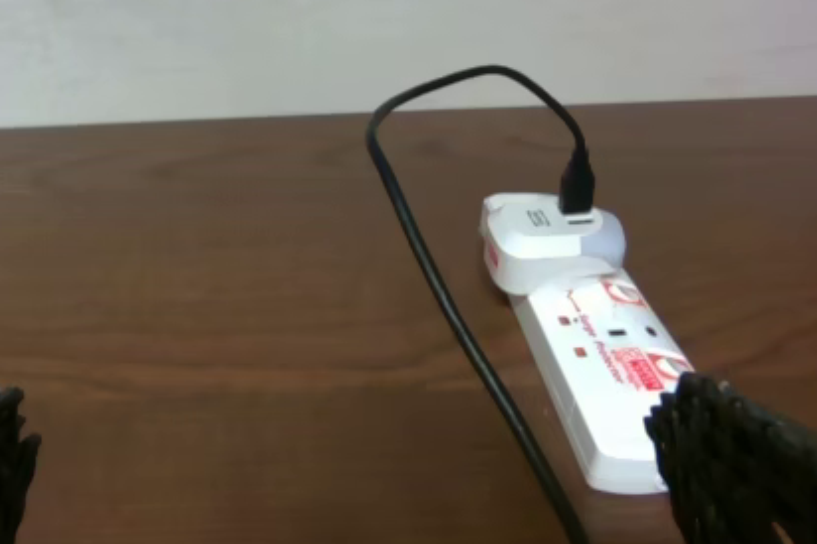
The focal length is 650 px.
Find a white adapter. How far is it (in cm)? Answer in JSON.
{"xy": [611, 360], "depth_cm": 29.3}
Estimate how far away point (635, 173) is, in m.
0.49
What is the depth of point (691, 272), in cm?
38.4
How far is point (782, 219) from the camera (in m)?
0.43
